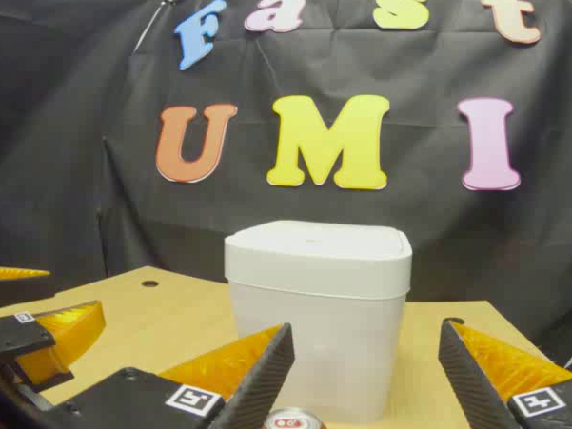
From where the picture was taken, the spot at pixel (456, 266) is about 74.7 cm away.
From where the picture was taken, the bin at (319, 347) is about 30.4 cm away.
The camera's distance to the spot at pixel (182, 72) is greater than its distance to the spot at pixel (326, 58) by 16.6 cm.
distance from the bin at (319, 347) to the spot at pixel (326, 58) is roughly 91.4 cm
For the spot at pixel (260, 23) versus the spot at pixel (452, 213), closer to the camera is the spot at pixel (452, 213).
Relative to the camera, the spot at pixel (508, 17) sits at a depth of 58.5 cm.
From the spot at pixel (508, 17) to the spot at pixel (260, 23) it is 89.2 cm.
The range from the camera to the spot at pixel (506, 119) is 63.9 cm.
